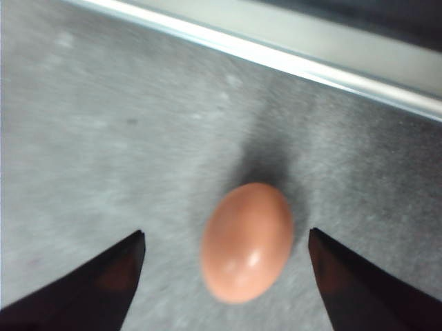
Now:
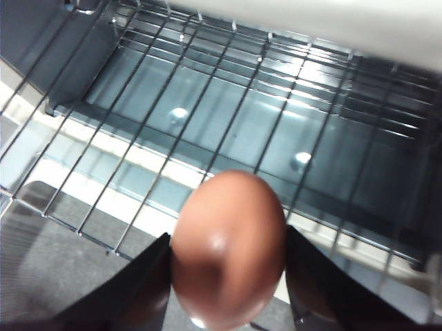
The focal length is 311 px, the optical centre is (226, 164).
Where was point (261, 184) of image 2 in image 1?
moved
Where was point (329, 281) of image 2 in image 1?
on the gripper
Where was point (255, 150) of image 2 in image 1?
out of view
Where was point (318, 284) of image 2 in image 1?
on the gripper
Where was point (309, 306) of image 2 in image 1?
on the gripper
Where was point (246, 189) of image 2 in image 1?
moved
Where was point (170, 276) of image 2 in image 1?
on the gripper
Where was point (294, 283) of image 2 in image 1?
on the gripper
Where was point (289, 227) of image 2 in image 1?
on the gripper
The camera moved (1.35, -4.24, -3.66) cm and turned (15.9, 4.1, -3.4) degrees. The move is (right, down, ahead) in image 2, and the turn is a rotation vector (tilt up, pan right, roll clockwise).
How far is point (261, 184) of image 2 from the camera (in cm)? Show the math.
In image 1: it moved, so can't triangulate
Depth ≈ 11.6 cm
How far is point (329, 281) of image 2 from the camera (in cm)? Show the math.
In image 1: it moves with the camera, so can't triangulate
Depth ≈ 8.1 cm
